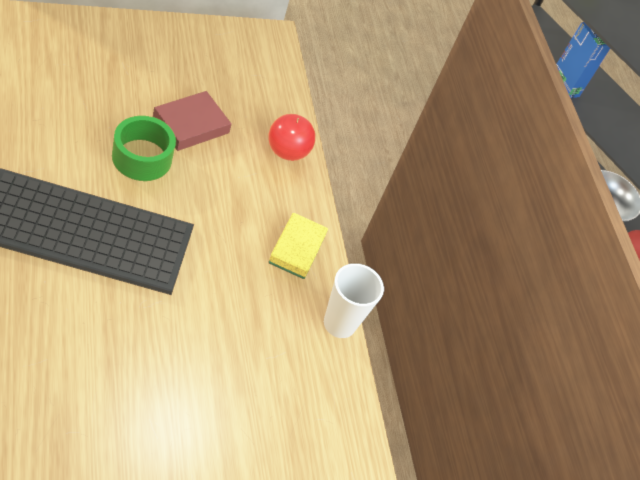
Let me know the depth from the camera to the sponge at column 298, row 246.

1.50m

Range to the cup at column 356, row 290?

1.44m

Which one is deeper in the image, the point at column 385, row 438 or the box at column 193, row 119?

The box at column 193, row 119

